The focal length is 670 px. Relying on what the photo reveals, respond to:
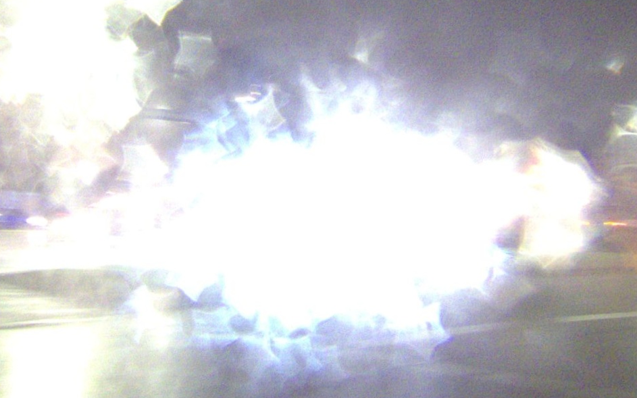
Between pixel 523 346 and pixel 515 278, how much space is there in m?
6.18

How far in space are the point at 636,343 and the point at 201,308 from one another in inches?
194

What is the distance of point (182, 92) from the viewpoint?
40.2ft

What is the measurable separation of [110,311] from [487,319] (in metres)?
4.66

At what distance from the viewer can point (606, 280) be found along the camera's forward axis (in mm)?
13238

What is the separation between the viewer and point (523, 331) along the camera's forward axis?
7.97 meters

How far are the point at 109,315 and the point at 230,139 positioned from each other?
214 feet

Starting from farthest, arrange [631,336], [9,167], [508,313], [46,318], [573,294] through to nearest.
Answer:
[9,167] > [573,294] > [508,313] > [631,336] > [46,318]

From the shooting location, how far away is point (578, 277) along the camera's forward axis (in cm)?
1427

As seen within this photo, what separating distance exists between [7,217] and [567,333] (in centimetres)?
3941

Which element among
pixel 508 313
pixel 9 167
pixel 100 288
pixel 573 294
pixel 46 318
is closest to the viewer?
pixel 46 318

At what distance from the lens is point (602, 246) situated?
754 inches

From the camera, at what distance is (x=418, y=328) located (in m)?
7.79

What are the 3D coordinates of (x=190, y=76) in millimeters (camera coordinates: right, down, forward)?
(-2452, -2259, 12483)

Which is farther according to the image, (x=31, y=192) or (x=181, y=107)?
(x=31, y=192)

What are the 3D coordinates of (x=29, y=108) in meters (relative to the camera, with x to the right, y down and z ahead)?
(-26.77, -8.13, 58.23)

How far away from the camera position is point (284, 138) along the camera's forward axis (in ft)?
255

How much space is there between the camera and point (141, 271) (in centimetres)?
1105

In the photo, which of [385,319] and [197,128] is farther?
[197,128]

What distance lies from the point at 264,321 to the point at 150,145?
5.54 metres

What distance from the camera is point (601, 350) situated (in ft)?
23.5

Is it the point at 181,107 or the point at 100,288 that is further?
the point at 181,107

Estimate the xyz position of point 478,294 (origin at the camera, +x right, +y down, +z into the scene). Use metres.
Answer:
(2.41, 1.43, 10.93)
